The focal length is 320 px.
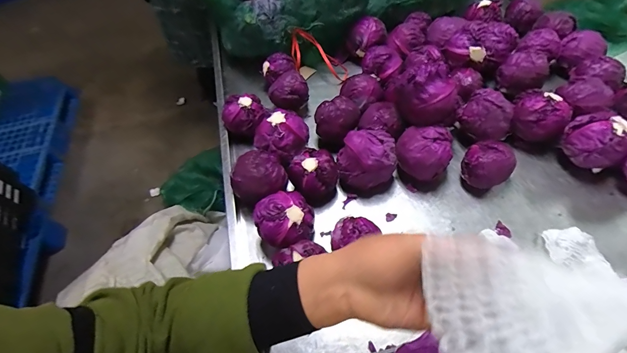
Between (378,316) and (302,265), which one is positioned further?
(302,265)

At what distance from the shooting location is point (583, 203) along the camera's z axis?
70.8 centimetres

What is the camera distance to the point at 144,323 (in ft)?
0.955

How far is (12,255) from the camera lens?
1326mm

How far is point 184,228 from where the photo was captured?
1280 millimetres

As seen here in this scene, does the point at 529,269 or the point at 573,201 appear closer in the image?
the point at 529,269

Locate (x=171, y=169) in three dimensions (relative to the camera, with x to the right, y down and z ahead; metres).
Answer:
(-0.804, -0.038, 1.831)

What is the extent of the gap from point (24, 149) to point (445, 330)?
236.9 cm

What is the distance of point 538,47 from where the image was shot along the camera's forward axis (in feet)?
2.777

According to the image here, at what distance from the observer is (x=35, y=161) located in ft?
5.792

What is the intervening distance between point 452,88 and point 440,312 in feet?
1.927

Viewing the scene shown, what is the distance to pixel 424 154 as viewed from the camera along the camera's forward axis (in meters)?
0.687

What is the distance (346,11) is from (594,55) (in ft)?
2.111

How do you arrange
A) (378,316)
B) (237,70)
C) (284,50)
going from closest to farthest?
(378,316)
(284,50)
(237,70)

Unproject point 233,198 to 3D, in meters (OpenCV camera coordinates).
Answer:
(-0.180, 0.050, 0.725)

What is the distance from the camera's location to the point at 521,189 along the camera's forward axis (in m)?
0.736

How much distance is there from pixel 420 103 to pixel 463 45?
25.4cm

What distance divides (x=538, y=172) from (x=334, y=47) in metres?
0.654

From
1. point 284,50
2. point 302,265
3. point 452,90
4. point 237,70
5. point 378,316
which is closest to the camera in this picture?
point 378,316

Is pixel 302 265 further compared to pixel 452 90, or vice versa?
pixel 452 90

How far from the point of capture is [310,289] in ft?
0.896

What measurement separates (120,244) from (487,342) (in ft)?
4.653

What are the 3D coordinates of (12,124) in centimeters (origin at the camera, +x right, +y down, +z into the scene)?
(-180.4, -31.0, 193.7)
